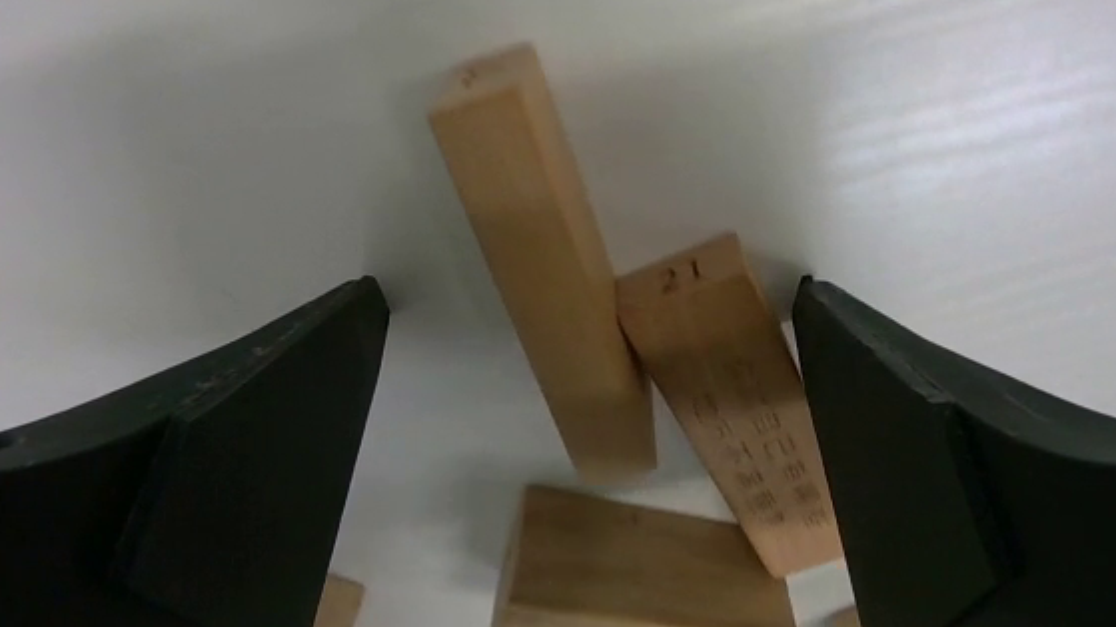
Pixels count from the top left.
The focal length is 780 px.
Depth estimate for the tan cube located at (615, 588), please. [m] 0.156m
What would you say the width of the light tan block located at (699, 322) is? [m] 0.023m
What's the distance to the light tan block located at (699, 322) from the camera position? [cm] 13.7cm
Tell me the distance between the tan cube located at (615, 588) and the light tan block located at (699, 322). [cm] 6.1cm
